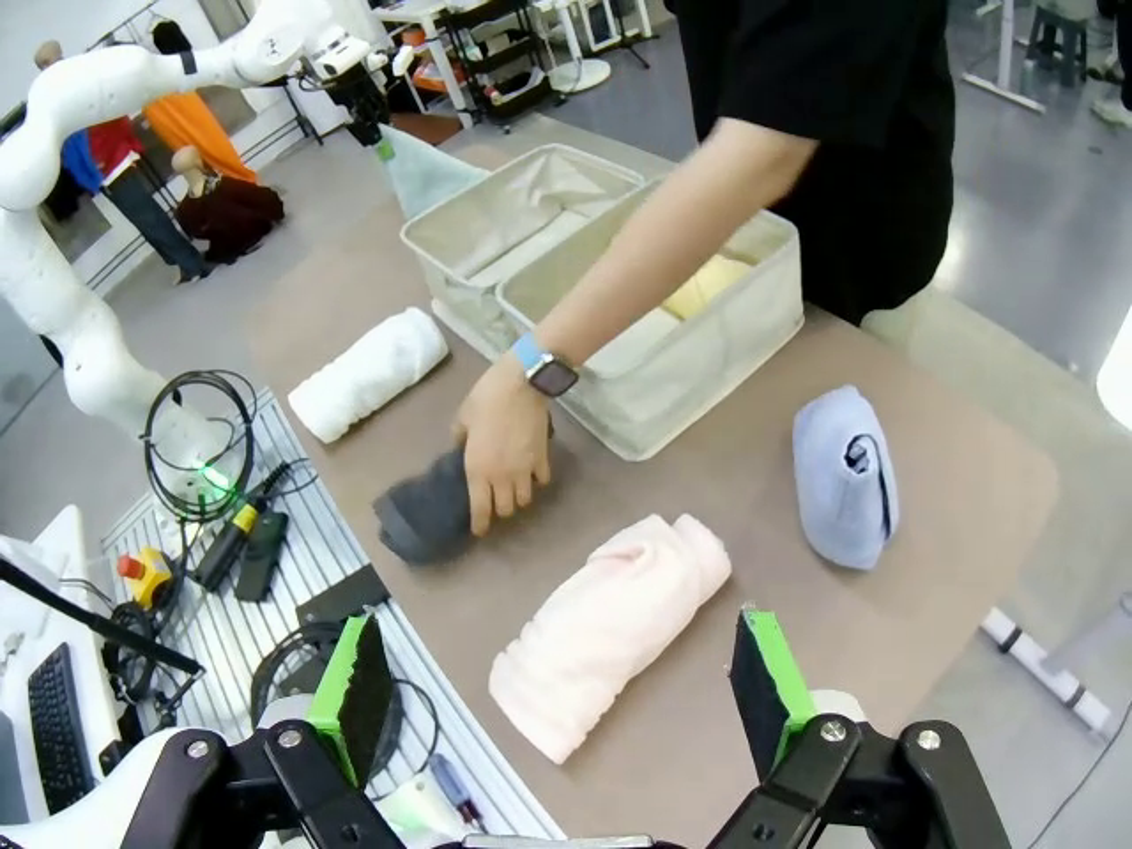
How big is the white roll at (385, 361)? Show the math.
Actual size ≈ 21.1 cm
Endpoints: (302, 421), (436, 325)
Size in pixels = √((436 − 302)² + (421 − 325)²) = 165 px
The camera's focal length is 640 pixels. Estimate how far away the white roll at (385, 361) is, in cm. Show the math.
Distance = focal length × actual size / size in pixels = 640 × 21.1 / 165 = 81.8 cm
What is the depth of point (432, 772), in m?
0.671
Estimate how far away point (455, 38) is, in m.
2.752
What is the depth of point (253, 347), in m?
1.006
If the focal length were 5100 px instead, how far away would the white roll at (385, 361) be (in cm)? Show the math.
Distance = focal length × actual size / size in pixels = 5100 × 21.1 / 165 = 652.2 cm
